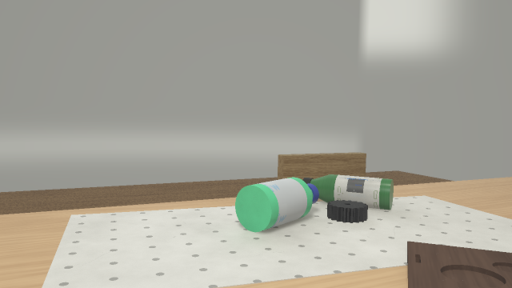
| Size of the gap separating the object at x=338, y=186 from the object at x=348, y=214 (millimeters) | 33 millimeters |
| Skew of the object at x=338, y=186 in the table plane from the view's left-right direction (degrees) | 25 deg |
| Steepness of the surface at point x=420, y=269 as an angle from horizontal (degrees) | 0 deg |
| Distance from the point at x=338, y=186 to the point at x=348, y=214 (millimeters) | 95 millimeters |
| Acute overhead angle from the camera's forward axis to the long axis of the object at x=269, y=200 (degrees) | 39 deg |
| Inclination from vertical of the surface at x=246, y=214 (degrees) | 0 deg |
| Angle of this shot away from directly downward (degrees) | 86 deg |
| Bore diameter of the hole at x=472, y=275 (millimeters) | 50 millimeters |
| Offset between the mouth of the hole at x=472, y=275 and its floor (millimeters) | 5 millimeters |
